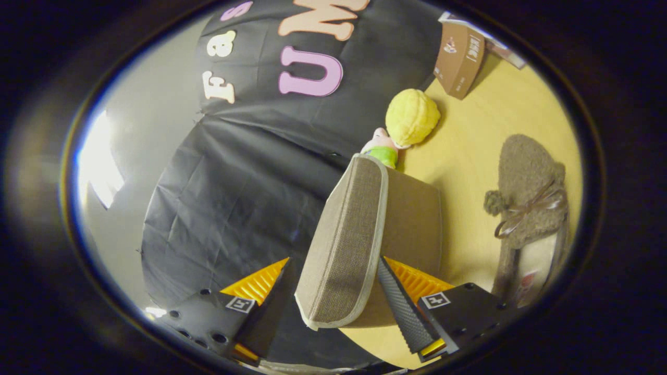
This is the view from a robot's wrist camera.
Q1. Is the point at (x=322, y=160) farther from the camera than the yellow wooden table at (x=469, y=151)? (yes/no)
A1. yes

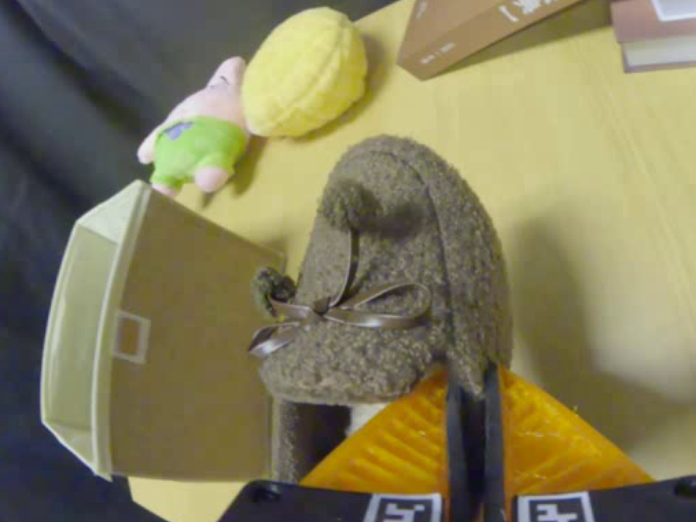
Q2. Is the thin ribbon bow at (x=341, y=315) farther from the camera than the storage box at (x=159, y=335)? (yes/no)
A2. no

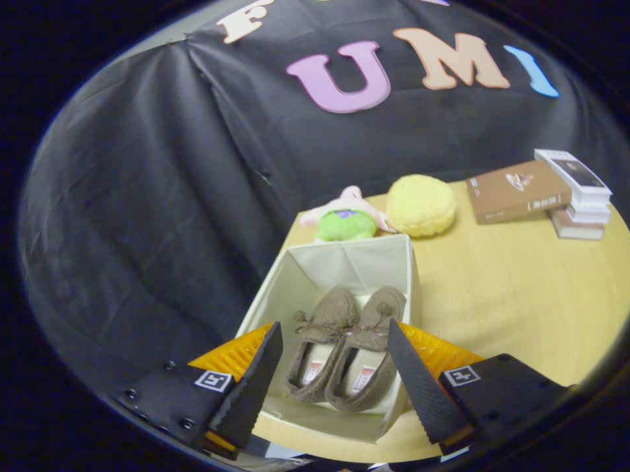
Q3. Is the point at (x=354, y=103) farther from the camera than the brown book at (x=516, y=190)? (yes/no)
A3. yes

